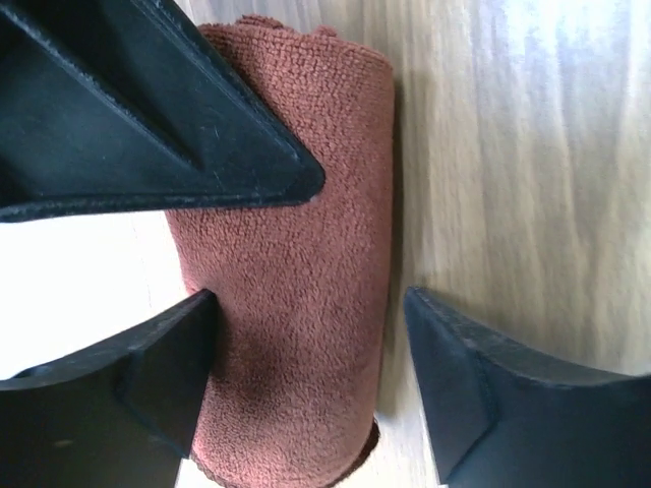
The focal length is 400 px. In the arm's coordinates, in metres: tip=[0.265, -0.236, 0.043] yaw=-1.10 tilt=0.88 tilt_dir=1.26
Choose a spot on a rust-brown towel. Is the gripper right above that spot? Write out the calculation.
Rust-brown towel: pixel (308, 208)
Where the gripper would land: (312, 293)
Offset right in the image ~ 0.011 m
Offset up in the image ~ 0.036 m
Image right, in the arm's axes = (cos(yaw), sin(yaw)) = (cos(-1.10), sin(-1.10)) = (0.454, -0.891)
Image up, in the arm's axes = (-sin(yaw), cos(yaw)) = (0.891, 0.454)
Move = offset right * image right + offset up * image up = 0.011 * (0.454, -0.891) + 0.036 * (0.891, 0.454) = (0.037, 0.007) m
Target = tip + move = (0.265, -0.236) + (0.037, 0.007) = (0.302, -0.229) m
Distance to move = sqrt(0.037**2 + 0.007**2) = 0.038 m
Lined up (within 0.02 m)? 0.038 >= 0.02, so no
